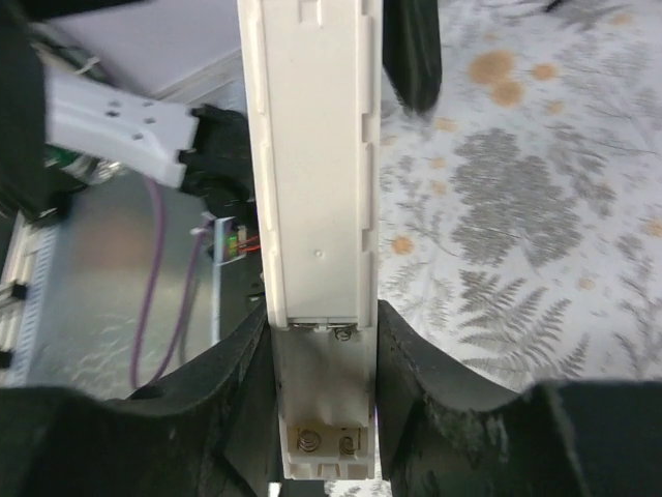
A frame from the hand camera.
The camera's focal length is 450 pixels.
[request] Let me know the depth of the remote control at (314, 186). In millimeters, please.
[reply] Maybe 107 mm.
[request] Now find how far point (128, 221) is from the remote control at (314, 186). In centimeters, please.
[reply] Straight line: 62.3 cm.
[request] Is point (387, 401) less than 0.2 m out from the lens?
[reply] Yes.
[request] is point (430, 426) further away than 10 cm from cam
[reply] No.
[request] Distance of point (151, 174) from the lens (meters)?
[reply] It's about 0.404 m away.
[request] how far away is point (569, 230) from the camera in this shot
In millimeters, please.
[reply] 375 mm or so.
